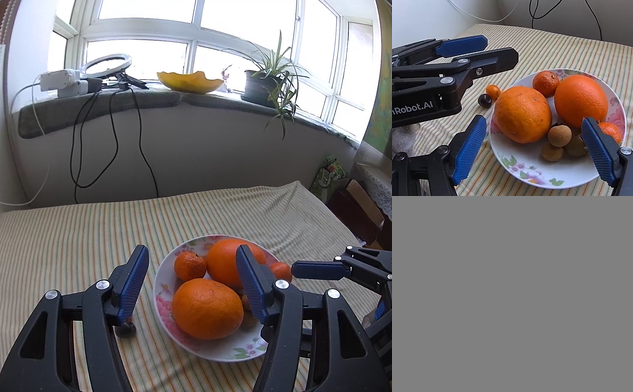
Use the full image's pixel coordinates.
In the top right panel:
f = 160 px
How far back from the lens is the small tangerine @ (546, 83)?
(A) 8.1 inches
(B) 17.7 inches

A

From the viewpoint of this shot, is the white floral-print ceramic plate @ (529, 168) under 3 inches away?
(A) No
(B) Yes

A

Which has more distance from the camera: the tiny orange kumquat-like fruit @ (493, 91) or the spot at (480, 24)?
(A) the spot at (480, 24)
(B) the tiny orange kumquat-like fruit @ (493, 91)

A

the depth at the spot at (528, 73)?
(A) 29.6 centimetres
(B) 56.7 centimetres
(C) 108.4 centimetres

A

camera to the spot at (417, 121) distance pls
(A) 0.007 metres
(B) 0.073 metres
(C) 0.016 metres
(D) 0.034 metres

B

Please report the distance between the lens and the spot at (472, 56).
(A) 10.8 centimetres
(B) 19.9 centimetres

A

